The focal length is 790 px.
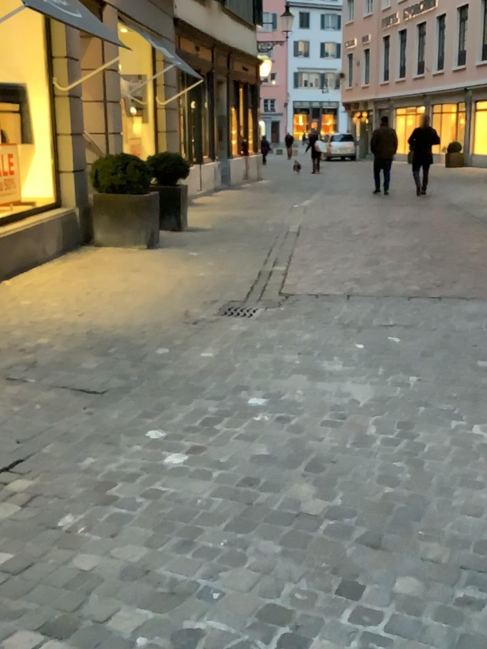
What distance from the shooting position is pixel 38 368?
443cm

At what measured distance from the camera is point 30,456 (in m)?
3.32

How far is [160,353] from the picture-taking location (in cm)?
466

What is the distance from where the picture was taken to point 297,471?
3087 millimetres

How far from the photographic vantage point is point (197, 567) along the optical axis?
2.43 meters

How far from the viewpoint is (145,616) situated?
2204mm

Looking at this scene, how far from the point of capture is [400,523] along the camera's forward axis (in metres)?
2.68

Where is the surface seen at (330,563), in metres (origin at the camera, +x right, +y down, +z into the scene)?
(0.27, 0.73, 2.45)

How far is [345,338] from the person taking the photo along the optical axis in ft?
16.1

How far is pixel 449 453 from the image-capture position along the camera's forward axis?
3.24m

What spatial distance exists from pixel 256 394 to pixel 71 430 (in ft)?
3.04

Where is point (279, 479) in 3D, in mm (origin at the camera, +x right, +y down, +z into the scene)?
(136, 586, 3027)

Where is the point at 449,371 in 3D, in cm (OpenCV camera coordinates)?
(113, 26, 428)
